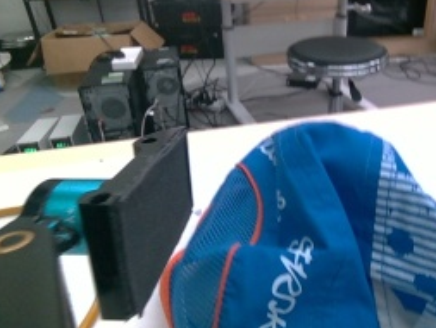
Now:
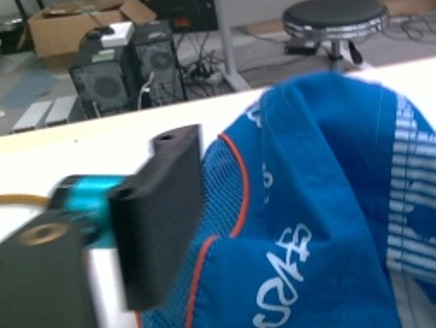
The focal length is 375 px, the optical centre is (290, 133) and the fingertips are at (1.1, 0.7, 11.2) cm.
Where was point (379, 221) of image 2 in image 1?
[366, 240]
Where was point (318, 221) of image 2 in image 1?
[319, 235]
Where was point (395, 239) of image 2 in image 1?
[377, 254]
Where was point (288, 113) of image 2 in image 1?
[299, 152]
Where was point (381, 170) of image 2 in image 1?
[368, 200]
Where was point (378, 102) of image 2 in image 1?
[368, 148]
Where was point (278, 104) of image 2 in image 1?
[291, 145]
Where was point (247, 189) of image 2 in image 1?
[261, 208]
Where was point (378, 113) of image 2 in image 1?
[368, 156]
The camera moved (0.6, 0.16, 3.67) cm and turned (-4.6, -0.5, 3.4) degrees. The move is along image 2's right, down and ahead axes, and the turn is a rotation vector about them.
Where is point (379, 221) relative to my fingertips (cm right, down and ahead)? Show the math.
In image 1: (366, 240)
Lens distortion: small
Corrected for the turn = (366, 240) rotated by (4.6, 0.5, -3.4) degrees = (373, 204)
Parallax in y = 204 - 221 = -17 px
Pixels from centre = 204 - 133 = 71 px
Depth = (focal length * move down - pixels from centre * move ahead) / parallax = (375 * 0.16 - 71 * 3.67) / (-17) = (60 - 260.57) / (-17) = -200.57 / (-17) = 11.8 cm
Right of the camera = (x - centre x) * depth / focal length = (379 - 290) * 11.8 / 375 = 2.8 cm
Down from the camera = (y - centre y) * depth / focal length = (221 - 133) * 11.8 / 375 = 2.8 cm
Offset = (right, down, depth) - fingertips = (2.8, 2.8, 11.8) - (1.1, 0.7, 11.2) = (1.7, 2.1, 0.6) cm
Would closing now pinch that exact spot? no
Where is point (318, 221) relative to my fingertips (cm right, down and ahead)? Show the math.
In image 1: (319, 235)
Lens distortion: small
Corrected for the turn = (319, 235) rotated by (4.6, 0.5, -3.4) degrees = (327, 201)
Parallax in y = 201 - 221 = -20 px
Pixels from centre = 201 - 133 = 68 px
Depth = (focal length * move down - pixels from centre * move ahead) / parallax = (375 * 0.16 - 68 * 3.67) / (-20) = (60 - 249.56) / (-20) = -189.56 / (-20) = 9.5 cm
Right of the camera = (x - centre x) * depth / focal length = (318 - 290) * 9.5 / 375 = 0.7 cm
Down from the camera = (y - centre y) * depth / focal length = (221 - 133) * 9.5 / 375 = 2.2 cm
Offset = (right, down, depth) - fingertips = (0.7, 2.2, 9.5) - (1.1, 0.7, 11.2) = (-0.4, 1.5, -1.7) cm
Would closing now pinch that exact spot? yes
